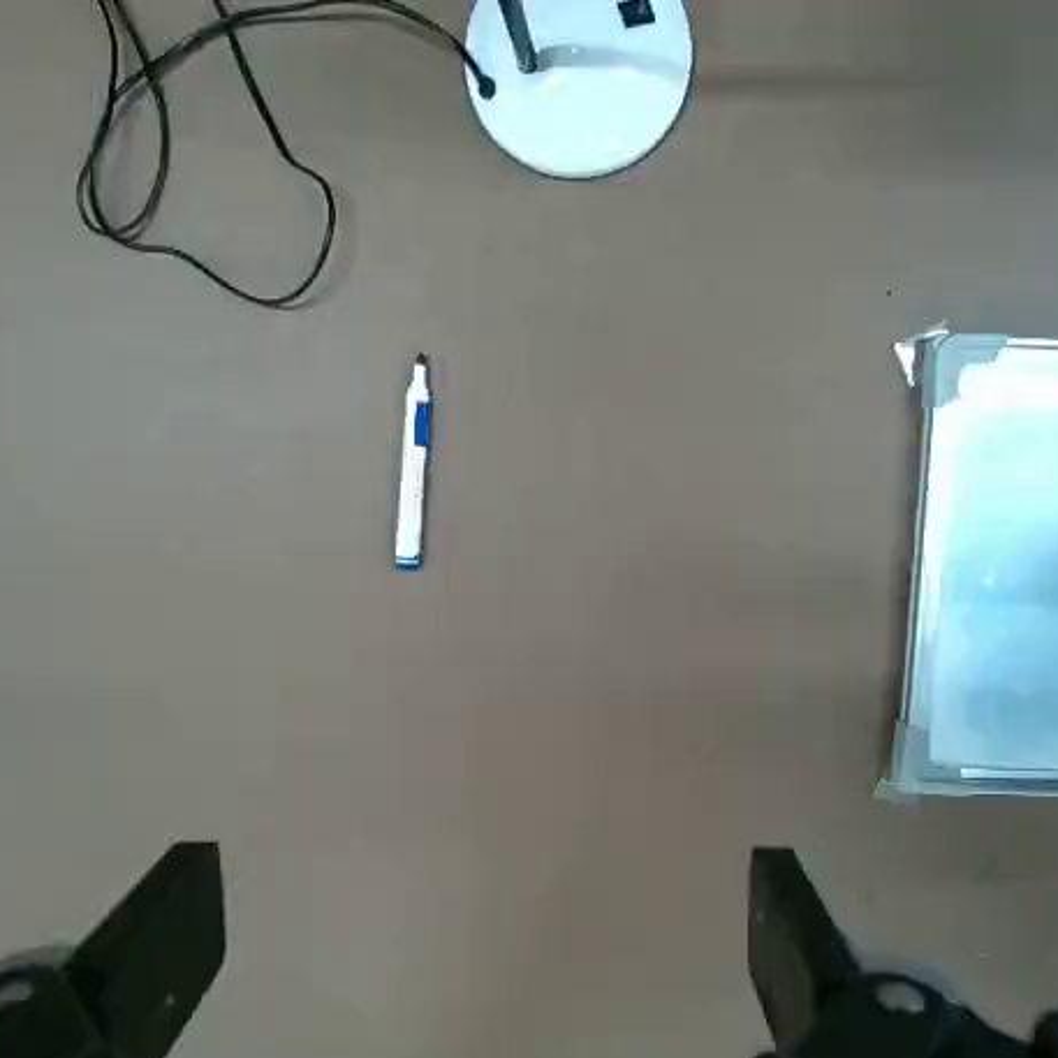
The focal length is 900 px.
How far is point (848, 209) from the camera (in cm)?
55.8
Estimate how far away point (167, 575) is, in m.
0.587
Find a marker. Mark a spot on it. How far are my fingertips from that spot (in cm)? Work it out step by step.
Where the fingertips would meet: at (491, 859), depth ≈ 15.6 cm
Marker: at (420, 394), depth ≈ 56.8 cm
Forward = object depth - fingertip depth = 56.8 - 15.6 = 41.2 cm
Right of the fingertips ≈ -6.7 cm
Down from the fingertips ≈ -16.1 cm
Distance = sqrt(forward^2 + right^2 + down^2) = sqrt(41.2^2 + (-6.7)^2 + (-16.1)^2) = 44.7 cm
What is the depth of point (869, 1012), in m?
0.093
